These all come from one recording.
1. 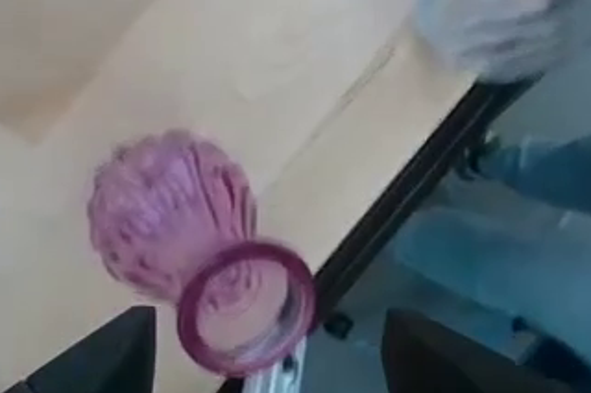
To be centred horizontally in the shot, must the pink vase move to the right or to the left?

right

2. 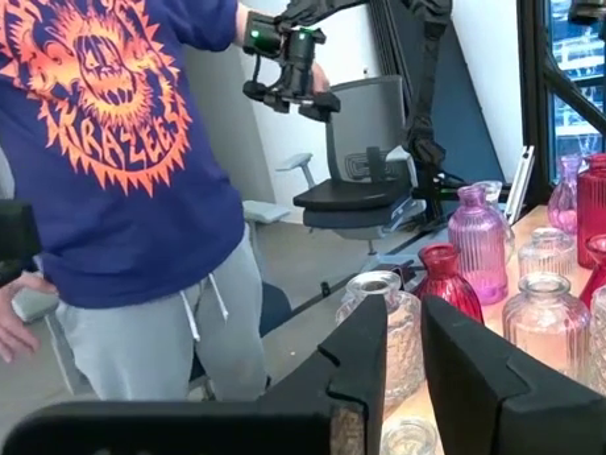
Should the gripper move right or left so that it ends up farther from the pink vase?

left

